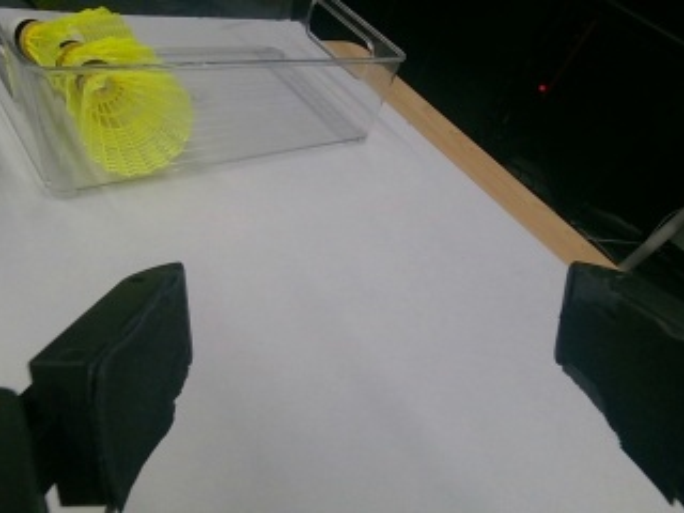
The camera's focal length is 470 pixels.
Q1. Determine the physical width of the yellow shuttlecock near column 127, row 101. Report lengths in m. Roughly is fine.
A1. Approx. 0.05 m

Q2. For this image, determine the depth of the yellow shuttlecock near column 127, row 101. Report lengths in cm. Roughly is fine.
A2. Approx. 24 cm

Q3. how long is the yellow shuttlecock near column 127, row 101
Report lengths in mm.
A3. Approx. 81 mm

